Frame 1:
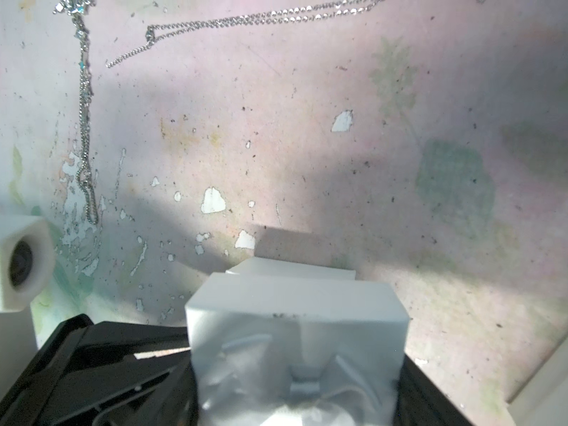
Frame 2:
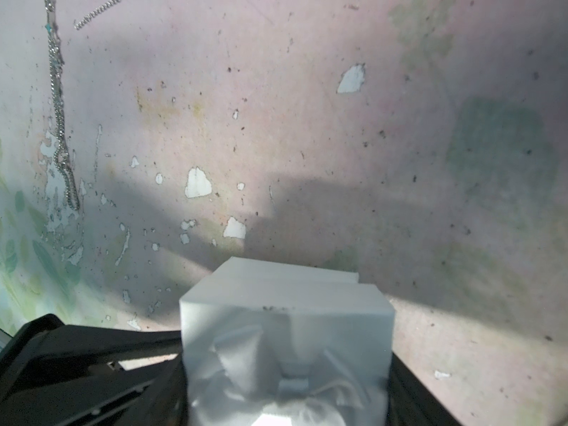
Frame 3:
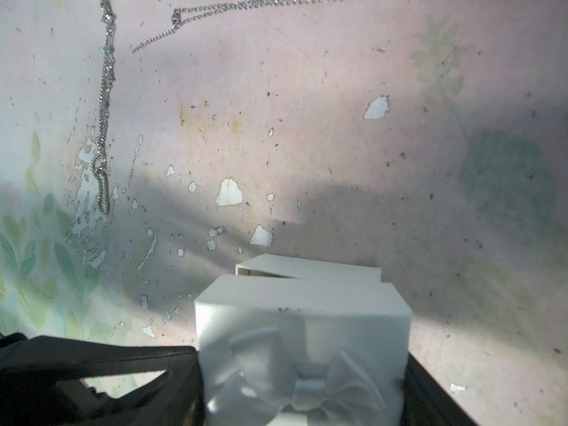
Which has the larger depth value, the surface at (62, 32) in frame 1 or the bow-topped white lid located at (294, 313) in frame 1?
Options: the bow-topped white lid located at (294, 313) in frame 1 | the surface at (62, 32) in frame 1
the surface at (62, 32) in frame 1
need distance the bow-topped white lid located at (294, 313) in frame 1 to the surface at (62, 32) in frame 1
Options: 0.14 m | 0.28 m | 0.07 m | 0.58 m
0.28 m
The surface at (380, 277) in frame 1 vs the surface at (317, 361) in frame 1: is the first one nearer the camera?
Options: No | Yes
No
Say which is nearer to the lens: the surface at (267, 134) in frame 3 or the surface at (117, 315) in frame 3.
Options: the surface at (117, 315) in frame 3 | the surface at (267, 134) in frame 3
the surface at (267, 134) in frame 3
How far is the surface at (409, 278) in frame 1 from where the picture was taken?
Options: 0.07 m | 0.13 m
0.13 m
